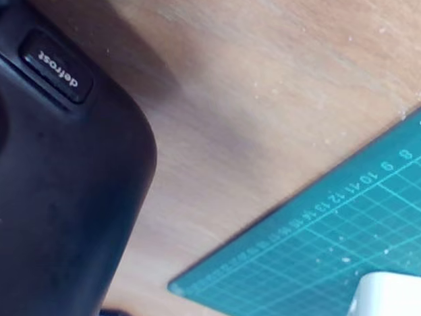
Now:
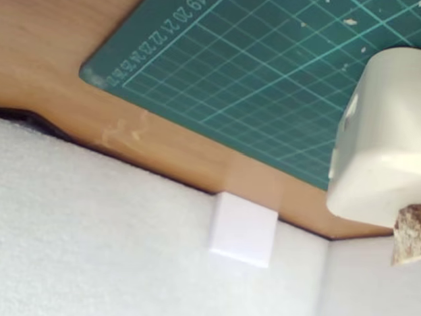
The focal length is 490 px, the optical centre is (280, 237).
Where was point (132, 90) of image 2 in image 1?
[202, 296]
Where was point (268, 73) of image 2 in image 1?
[297, 285]
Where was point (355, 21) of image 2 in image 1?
[349, 259]
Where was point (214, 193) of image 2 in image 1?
out of view
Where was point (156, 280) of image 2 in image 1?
out of view
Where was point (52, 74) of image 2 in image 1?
[147, 287]
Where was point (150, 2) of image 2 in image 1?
[224, 250]
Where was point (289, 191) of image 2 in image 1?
out of view
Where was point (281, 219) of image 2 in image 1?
out of view
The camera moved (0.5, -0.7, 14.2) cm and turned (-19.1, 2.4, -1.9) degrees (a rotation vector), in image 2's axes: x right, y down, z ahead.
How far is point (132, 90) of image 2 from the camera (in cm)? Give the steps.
Match in image 1: (202, 296)
Lens distortion: small
Corrected for the turn = (202, 296) rotated by (19.1, -2.4, 1.9) degrees = (180, 127)
Disparity in x = 180 − 132 = 48 px
Pixels from centre = 180 − 280 = -100 px
Depth = (focal length × move right − pixels from centre × move ahead) / disparity = (490 × 0.5 − (-100) × 14.2) / 48 = (245 − (-1420)) / 48 = 1665 / 48 = 34.7 cm
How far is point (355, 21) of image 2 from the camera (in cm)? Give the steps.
Match in image 1: (349, 259)
Lens distortion: small
Corrected for the turn = (349, 259) rotated by (19.1, -2.4, 1.9) degrees = (332, 94)
Disparity in y = 94 − 21 = 73 px
Pixels from centre = 94 − 237 = -143 px
Depth = (focal length × move down − pixels from centre × move ahead) / disparity = (490 × (-0.7) − (-143) × 14.2) / 73 = (-343 − (-2030.6)) / 73 = 1687.6 / 73 = 23.1 cm
